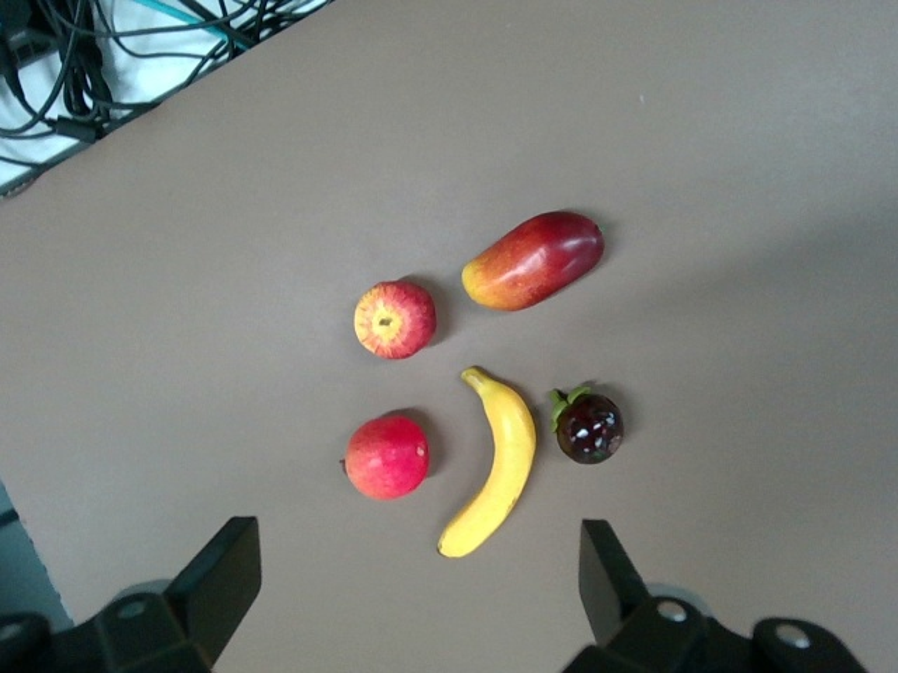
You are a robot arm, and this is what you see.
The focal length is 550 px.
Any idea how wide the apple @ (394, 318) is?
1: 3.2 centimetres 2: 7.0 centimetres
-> 2
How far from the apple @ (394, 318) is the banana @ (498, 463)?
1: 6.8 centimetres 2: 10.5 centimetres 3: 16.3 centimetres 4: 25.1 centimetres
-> 3
